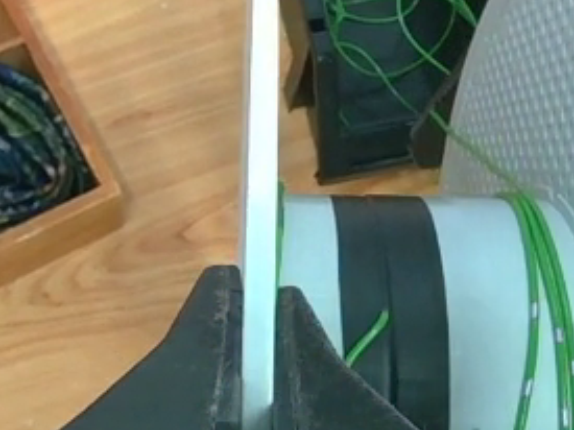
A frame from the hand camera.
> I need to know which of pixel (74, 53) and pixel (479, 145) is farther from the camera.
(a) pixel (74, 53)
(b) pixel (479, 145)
a
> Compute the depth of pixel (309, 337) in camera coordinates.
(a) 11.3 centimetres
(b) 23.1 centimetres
a
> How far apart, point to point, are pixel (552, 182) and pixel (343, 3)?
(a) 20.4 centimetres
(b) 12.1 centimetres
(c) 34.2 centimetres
c
